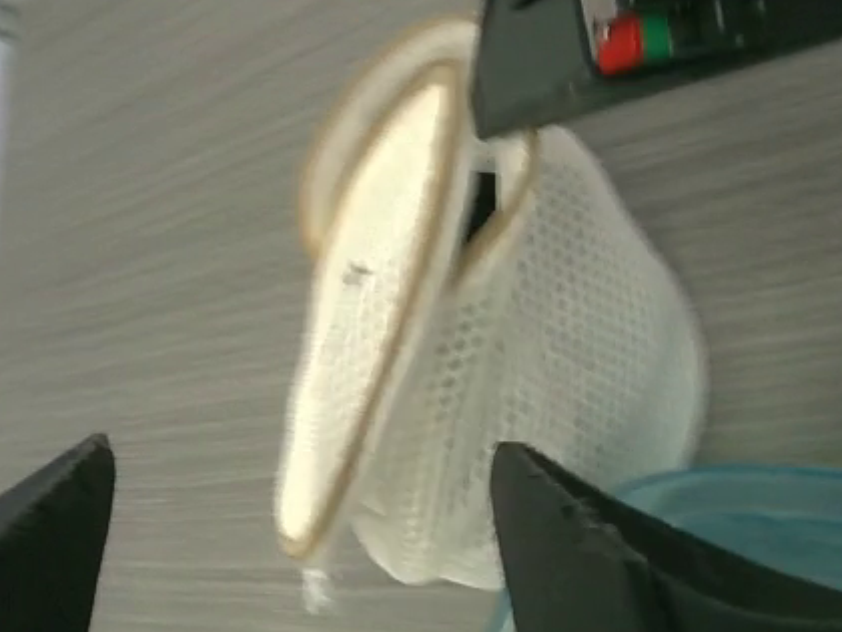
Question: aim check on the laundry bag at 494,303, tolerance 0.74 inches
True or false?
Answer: False

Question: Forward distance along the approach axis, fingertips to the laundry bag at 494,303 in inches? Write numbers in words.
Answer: Two inches

